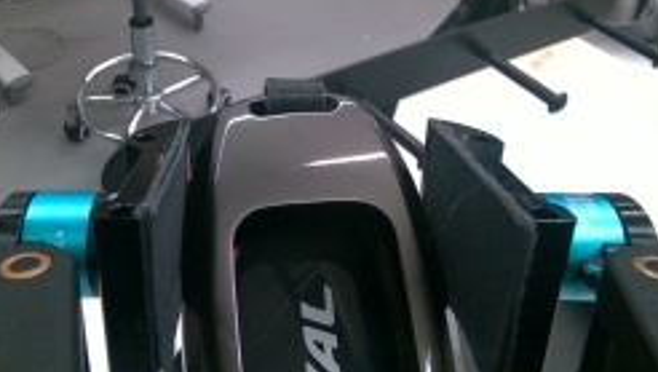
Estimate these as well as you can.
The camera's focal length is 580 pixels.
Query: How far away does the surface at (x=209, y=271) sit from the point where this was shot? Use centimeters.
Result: 9.0 centimeters.
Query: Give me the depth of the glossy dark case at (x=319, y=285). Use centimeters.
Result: 9.5 centimeters.
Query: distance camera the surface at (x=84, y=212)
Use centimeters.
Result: 7.9 centimeters.
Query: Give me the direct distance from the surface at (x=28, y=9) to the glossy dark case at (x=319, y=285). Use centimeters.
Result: 185.7 centimeters.
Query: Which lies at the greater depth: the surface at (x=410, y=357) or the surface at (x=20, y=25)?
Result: The surface at (x=20, y=25).
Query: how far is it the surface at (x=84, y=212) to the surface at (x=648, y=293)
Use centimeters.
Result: 7.2 centimeters.
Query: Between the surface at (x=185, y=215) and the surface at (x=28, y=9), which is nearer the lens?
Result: The surface at (x=185, y=215).
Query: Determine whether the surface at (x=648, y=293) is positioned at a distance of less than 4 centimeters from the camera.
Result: No.
